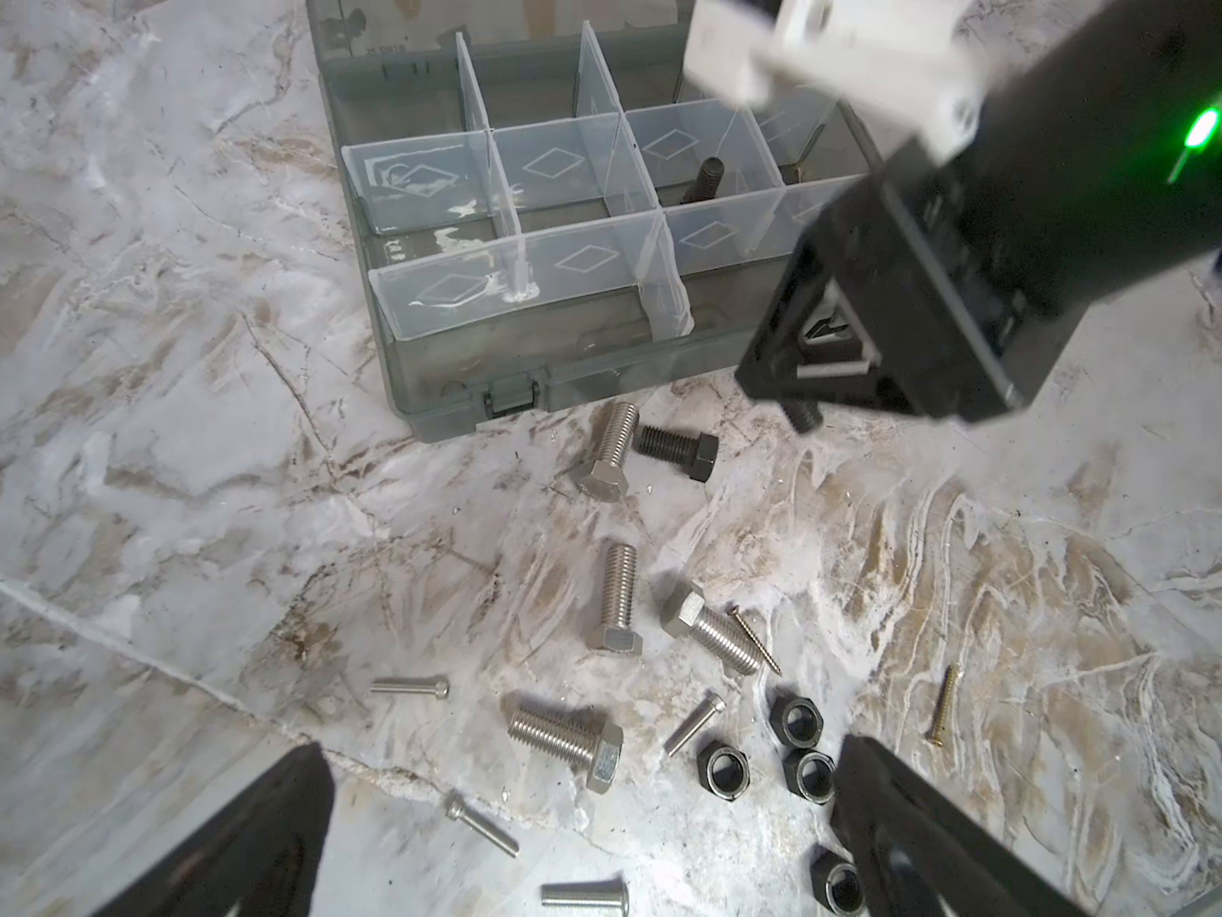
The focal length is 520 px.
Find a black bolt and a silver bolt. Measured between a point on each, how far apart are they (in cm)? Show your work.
Black bolt: pixel (660, 444), depth ≈ 27.7 cm
Silver bolt: pixel (711, 708), depth ≈ 25.0 cm
Difference in the image plane ≈ 12.2 cm
Depth difference = 27.7 - 25.0 = 2.7 cm
Straight-line distance = √(difference in the image plane² + depth difference²) = √(12.2² + 2.7²) = 12.5 cm
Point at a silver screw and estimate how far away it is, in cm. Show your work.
Location: (456, 810)
Opposite edges: (447, 801), (515, 856)
Size in the image = √((515 - 447)² + (856 - 801)²) = 87 px
Real size ≈ 3.8 cm
Depth = focal length × real size / size in the image = 520 × 3.8 / 87 = 22.7 cm
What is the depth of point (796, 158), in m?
0.352
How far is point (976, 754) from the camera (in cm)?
26.4
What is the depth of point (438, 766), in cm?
23.4
